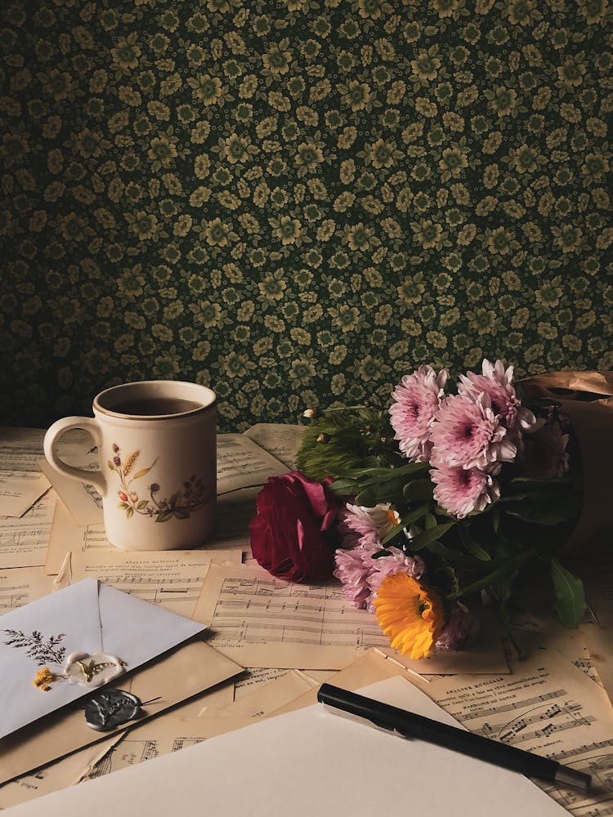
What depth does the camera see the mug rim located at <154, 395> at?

Approximately 0.845 metres

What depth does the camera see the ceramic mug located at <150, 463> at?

Approximately 0.776 metres

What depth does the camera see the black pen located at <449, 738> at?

Approximately 0.617 metres

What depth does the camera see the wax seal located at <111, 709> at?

Approximately 0.644 metres

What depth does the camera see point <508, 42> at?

Approximately 0.948 metres

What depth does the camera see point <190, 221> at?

Approximately 1.003 metres

